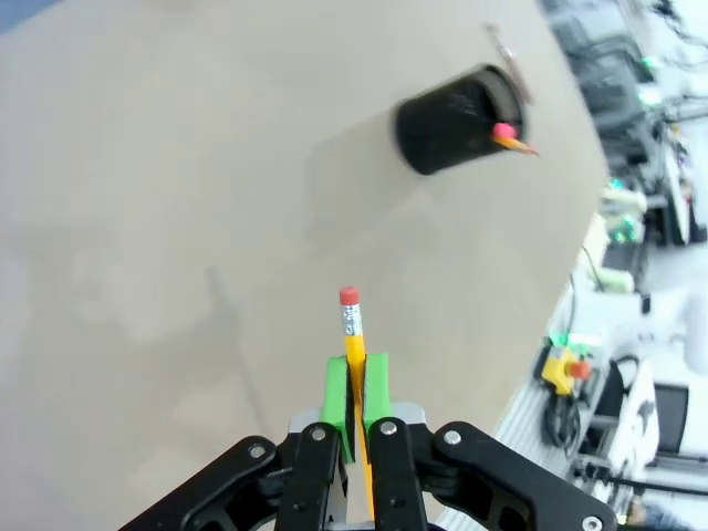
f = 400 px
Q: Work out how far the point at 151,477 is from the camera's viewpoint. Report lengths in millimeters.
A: About 225 mm from the camera.
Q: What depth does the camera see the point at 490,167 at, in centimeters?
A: Looks like 46.1 cm.
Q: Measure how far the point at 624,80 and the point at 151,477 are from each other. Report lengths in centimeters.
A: Approximately 243.6 cm.
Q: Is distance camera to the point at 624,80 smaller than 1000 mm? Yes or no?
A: No.
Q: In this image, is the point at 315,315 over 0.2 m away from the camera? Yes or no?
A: Yes.
